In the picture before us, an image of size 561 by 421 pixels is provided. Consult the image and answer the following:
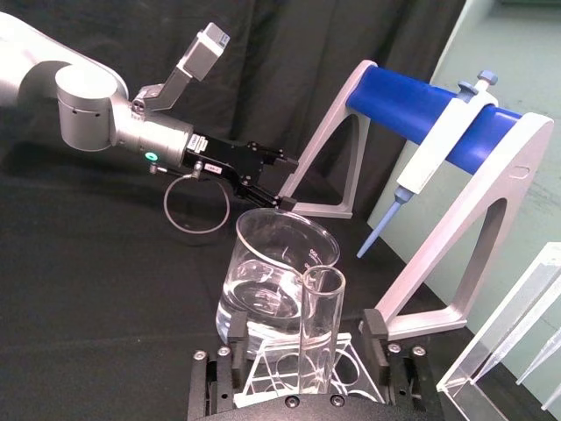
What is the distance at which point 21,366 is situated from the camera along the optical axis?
265 mm

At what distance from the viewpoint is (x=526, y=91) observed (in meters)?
0.698

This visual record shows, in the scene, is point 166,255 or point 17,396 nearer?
point 17,396

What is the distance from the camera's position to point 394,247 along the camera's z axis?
0.994 metres

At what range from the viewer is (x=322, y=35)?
0.811m

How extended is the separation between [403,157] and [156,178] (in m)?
0.693

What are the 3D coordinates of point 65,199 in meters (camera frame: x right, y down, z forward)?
(-0.287, -0.016, 0.459)

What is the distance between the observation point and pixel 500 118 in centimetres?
33.5

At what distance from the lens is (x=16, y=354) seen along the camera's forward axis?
10.66 inches

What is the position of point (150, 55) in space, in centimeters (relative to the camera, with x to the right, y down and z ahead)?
(-28.0, -33.7, 74.2)

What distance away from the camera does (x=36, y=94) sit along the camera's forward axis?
1.292 feet

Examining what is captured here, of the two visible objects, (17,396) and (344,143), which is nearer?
(17,396)

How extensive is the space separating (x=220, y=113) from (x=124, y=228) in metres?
0.483

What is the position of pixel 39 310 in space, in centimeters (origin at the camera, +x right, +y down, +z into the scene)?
(-21.8, 9.0, 30.9)

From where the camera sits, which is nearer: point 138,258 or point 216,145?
point 138,258

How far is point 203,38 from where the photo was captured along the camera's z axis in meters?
0.319

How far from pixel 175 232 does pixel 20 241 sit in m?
0.170

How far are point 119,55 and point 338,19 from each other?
49.8cm

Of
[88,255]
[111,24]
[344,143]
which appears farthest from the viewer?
[344,143]

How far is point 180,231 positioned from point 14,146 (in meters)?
0.319

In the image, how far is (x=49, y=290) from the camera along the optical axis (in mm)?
330

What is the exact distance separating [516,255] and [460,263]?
132mm

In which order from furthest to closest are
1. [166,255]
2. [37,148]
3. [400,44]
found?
[400,44], [37,148], [166,255]
